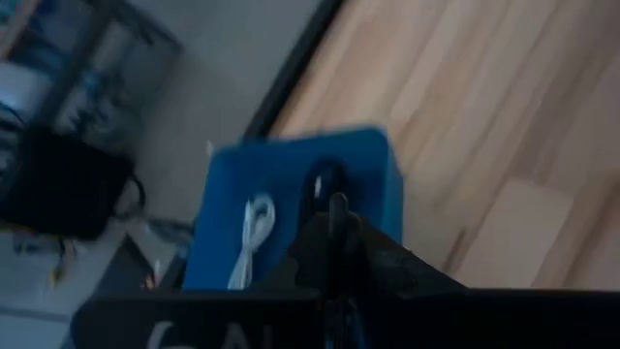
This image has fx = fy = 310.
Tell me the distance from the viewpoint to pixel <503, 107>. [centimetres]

It's roughly 26.5 cm from the lens.

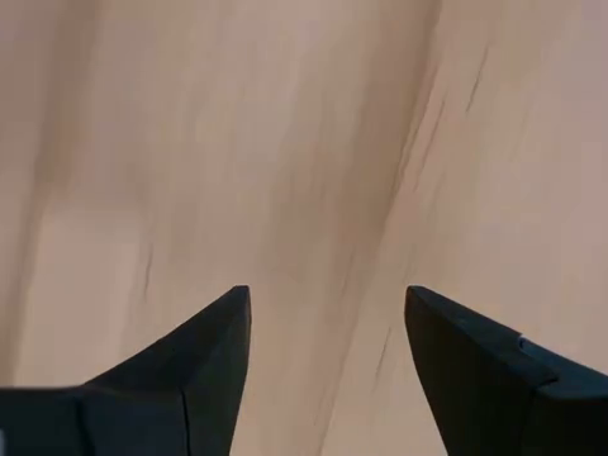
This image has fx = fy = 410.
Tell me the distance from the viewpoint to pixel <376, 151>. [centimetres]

It's roughly 15.9 cm from the lens.

